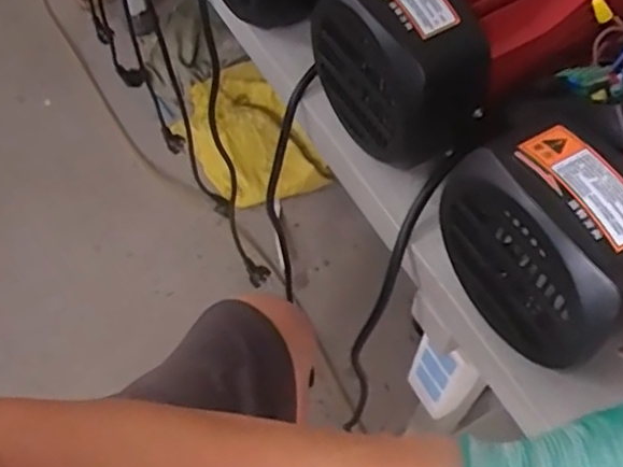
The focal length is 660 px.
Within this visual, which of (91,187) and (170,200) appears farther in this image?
(91,187)

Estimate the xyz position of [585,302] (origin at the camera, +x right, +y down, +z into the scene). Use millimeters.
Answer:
(122, 31, 299)

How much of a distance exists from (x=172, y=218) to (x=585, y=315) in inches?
43.07

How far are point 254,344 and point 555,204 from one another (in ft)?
1.22

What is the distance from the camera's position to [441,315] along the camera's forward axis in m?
0.44

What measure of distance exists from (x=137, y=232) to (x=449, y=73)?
1.00 meters

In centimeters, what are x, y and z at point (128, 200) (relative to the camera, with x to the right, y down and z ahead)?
(-38.5, -7.0, 136.4)

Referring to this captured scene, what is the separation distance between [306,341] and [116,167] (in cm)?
100.7

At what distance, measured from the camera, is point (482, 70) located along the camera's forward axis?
371 millimetres

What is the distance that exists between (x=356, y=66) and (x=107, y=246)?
37.70 inches

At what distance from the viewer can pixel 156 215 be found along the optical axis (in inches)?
52.25

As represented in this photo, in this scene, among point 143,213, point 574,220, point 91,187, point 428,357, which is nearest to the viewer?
point 574,220

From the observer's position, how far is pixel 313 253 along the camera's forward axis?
1258 millimetres

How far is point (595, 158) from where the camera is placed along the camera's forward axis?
0.31 meters

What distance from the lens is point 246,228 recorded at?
1332mm

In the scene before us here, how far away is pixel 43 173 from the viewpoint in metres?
1.56

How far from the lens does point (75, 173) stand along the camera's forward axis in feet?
5.15

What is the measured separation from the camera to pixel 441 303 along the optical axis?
0.43 m

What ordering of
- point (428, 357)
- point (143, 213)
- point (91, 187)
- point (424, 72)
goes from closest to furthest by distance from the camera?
point (424, 72) < point (428, 357) < point (143, 213) < point (91, 187)

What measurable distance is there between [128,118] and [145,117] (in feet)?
0.19

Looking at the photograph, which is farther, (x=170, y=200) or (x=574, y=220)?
(x=170, y=200)

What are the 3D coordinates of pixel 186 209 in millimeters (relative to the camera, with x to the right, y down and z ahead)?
(-257, -51, 1334)

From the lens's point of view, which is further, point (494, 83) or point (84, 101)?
point (84, 101)
